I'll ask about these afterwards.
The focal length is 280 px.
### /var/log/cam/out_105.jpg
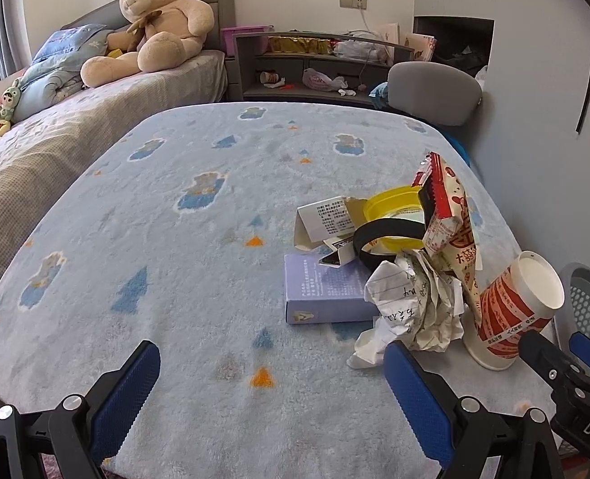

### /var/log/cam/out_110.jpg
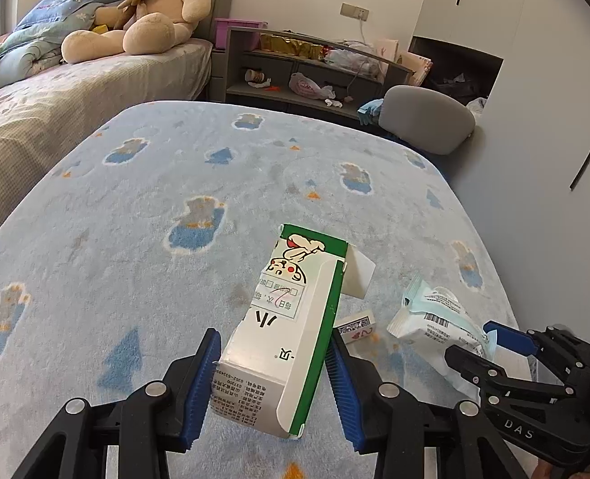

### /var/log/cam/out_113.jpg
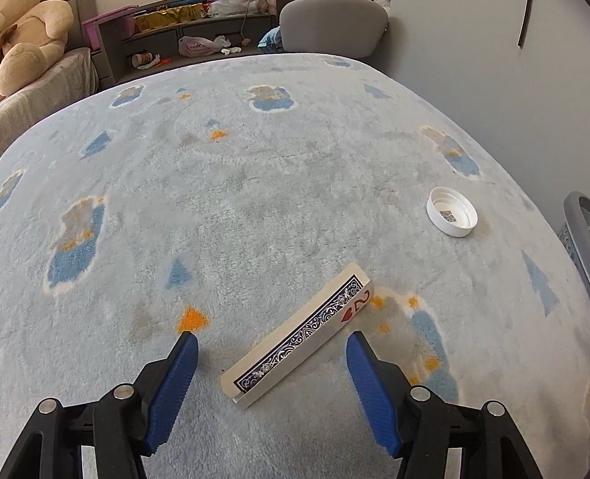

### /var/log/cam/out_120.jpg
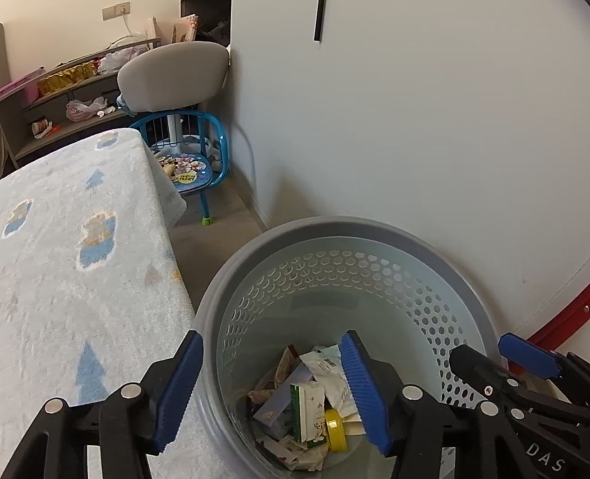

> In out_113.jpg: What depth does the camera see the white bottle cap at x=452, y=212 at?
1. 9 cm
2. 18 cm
2. 18 cm
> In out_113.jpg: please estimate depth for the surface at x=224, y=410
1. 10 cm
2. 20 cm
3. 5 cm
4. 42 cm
1. 10 cm
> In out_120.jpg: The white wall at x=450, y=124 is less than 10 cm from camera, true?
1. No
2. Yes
1. No
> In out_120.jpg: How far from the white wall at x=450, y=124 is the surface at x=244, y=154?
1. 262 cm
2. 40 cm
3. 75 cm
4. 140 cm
3. 75 cm
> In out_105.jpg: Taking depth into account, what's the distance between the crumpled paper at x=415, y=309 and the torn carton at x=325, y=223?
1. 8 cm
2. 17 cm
1. 8 cm
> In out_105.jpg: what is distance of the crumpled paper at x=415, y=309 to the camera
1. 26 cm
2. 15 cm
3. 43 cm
2. 15 cm
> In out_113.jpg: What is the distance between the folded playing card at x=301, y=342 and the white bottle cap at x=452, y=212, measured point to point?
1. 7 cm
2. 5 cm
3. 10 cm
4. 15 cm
4. 15 cm
